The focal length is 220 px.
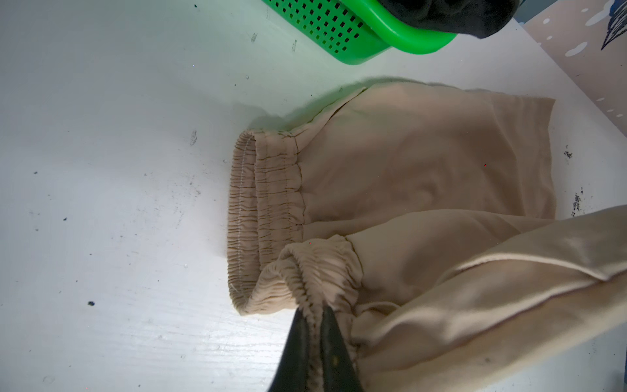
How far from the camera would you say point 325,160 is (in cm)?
22.1

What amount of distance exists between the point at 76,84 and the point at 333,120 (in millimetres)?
207

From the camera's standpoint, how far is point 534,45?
1.274 feet

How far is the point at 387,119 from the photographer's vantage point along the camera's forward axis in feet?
0.83

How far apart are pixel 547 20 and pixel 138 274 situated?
2.158ft

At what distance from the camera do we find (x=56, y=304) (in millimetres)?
155

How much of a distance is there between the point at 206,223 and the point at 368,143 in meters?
0.18

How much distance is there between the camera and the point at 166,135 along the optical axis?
182 millimetres

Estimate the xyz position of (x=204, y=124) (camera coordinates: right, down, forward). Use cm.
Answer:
(-9.4, -5.4, 19.3)

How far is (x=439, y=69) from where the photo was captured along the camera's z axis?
300mm

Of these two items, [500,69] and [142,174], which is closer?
[142,174]

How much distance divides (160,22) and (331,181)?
195 mm

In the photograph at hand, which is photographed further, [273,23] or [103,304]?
[273,23]

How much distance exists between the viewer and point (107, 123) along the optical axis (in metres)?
0.17

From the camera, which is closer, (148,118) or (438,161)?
(148,118)

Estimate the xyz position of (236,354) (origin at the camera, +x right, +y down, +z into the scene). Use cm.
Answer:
(-6.7, 13.6, 19.6)

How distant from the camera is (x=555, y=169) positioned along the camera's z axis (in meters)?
0.40

